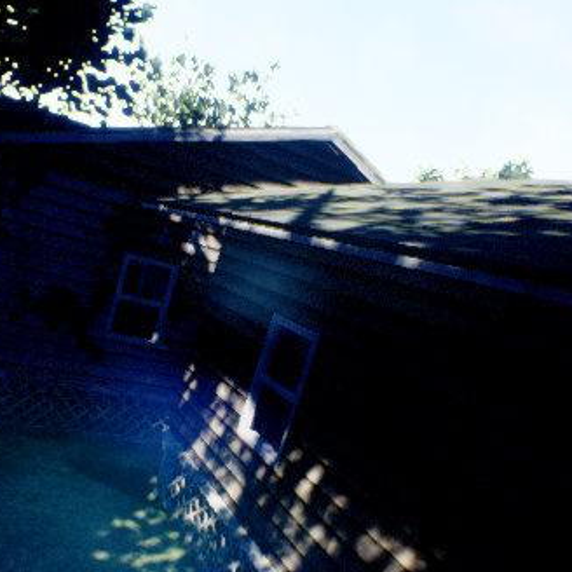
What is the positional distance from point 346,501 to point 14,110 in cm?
4696

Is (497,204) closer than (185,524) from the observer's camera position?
Yes

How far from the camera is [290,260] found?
6.87 meters

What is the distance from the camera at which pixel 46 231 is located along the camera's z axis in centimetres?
896

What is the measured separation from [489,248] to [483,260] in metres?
0.33

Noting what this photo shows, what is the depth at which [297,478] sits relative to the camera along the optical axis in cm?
572

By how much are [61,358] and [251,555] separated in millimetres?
5349

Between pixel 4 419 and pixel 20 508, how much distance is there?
121 inches

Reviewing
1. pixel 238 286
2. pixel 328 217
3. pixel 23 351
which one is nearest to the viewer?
pixel 328 217

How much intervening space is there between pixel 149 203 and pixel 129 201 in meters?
1.74

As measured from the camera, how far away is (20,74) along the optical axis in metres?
22.8

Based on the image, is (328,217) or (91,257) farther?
(91,257)

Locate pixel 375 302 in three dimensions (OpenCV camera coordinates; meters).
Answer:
(0.83, 0.18, 5.43)

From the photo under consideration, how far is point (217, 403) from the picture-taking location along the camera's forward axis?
7562 mm

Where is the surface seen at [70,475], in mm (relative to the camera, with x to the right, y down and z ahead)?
(-3440, 3023, 8323)

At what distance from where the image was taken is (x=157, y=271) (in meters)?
20.4

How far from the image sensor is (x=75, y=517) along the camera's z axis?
7210 mm

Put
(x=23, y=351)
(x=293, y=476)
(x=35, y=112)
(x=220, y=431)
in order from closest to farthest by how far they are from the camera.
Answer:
(x=293, y=476) → (x=220, y=431) → (x=23, y=351) → (x=35, y=112)

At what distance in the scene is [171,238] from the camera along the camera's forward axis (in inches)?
397

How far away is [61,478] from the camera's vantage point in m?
8.12

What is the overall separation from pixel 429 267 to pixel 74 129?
22.5 ft

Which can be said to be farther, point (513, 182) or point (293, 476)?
point (513, 182)

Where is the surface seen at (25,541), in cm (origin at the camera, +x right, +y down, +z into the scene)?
(-323, 316, 631)
